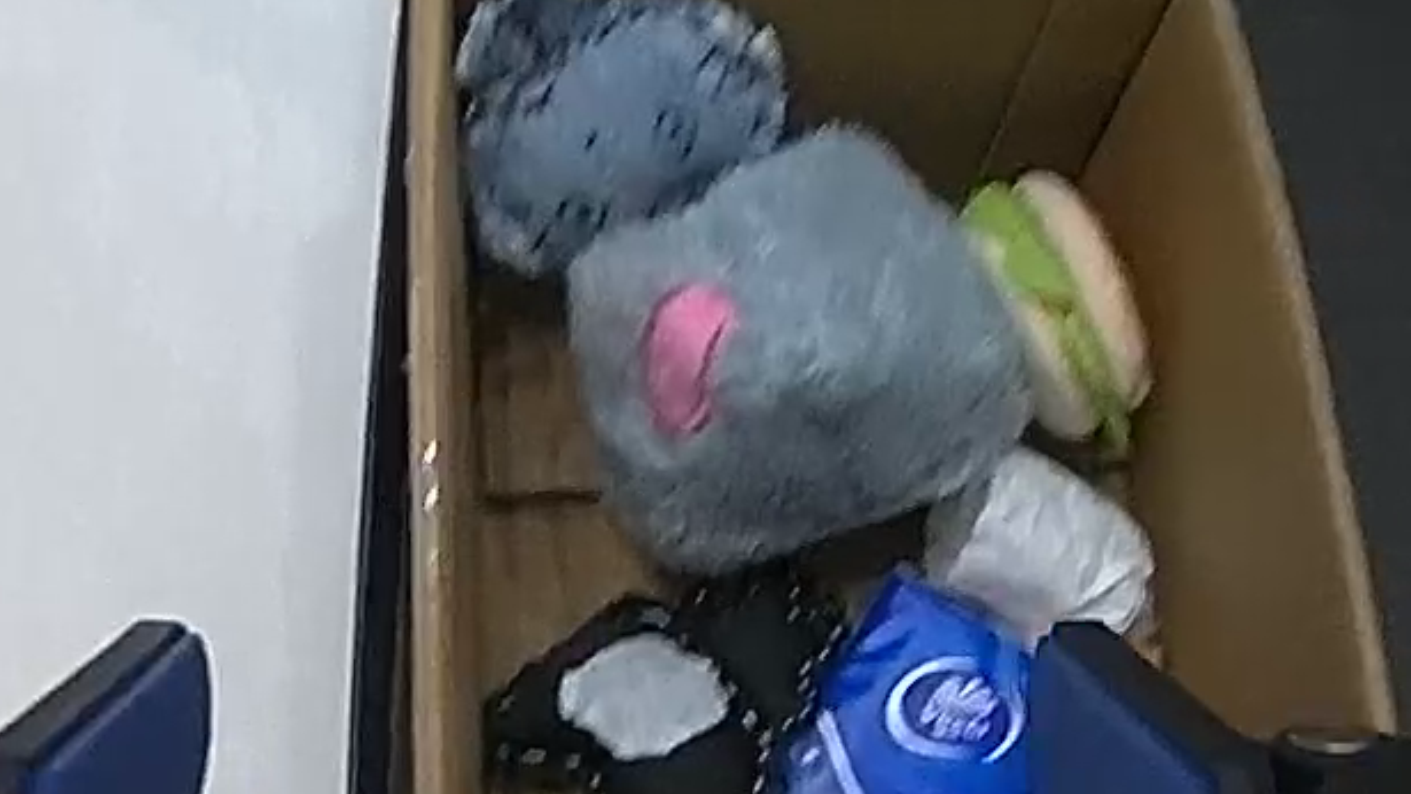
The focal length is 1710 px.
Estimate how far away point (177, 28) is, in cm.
43.5
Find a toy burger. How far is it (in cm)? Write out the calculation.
Location: (1072, 306)
Opposite edges: (1016, 176), (1126, 456)
Size in pixels = √((1126 - 1016)² + (456 - 176)²) = 301 px
True size ≈ 6.3 cm
Distance from the camera = focal length · true size / size in pixels = 1710 · 6.3 / 301 = 35.8 cm
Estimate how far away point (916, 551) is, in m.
0.353
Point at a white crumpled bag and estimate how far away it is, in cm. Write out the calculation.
Location: (1047, 535)
Opposite edges: (1008, 630), (1098, 489)
Size in pixels = √((1098 - 1008)² + (630 - 489)²) = 167 px
True size ≈ 3.3 cm
Distance from the camera = focal length · true size / size in pixels = 1710 · 3.3 / 167 = 33.8 cm
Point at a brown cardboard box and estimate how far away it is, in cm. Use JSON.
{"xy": [1297, 368], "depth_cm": 28.4}
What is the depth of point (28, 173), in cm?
41.3
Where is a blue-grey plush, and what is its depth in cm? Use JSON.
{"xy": [613, 102], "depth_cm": 33.0}
